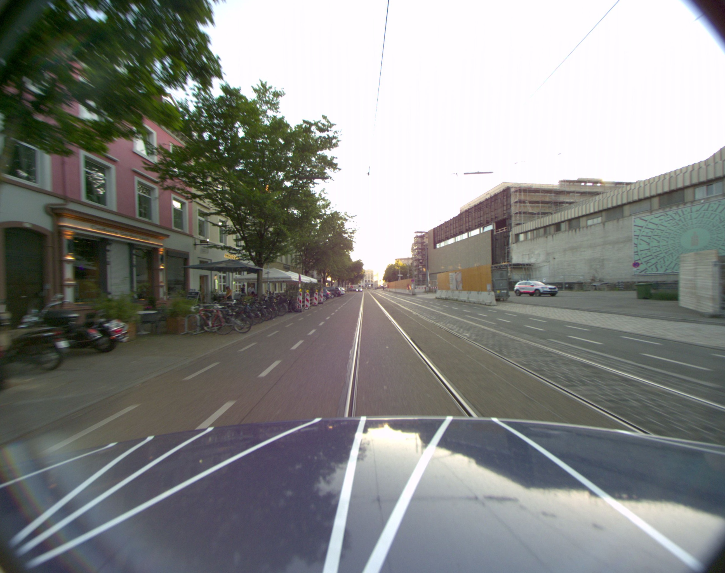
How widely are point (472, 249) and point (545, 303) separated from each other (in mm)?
43759

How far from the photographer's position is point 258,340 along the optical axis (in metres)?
8.62

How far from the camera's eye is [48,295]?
863 centimetres

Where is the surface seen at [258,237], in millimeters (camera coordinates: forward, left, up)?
(14975, 6236, 3052)

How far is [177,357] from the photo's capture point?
6611 millimetres

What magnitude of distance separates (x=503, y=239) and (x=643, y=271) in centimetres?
2300

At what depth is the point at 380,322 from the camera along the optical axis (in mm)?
11802

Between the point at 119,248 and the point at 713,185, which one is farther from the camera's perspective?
the point at 713,185

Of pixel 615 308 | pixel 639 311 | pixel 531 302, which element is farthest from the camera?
pixel 531 302

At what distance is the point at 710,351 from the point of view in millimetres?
6254

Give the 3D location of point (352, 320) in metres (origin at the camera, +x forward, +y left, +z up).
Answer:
(12.45, 0.58, -1.52)

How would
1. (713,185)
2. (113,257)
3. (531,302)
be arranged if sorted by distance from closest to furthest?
1. (113,257)
2. (531,302)
3. (713,185)

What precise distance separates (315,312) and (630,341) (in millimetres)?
14642

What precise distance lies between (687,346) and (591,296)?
1885 centimetres

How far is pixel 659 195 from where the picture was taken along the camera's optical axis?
2650 centimetres

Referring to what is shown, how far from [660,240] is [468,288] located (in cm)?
2225

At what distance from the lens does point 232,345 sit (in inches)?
311

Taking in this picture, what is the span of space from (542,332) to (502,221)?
62.6 metres

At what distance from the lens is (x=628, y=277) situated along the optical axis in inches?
1145

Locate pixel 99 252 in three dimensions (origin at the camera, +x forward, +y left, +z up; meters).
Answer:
(10.37, 10.75, 1.50)

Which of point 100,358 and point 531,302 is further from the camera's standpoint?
point 531,302

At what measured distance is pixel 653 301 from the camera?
1550 cm

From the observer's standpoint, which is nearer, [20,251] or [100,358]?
[100,358]
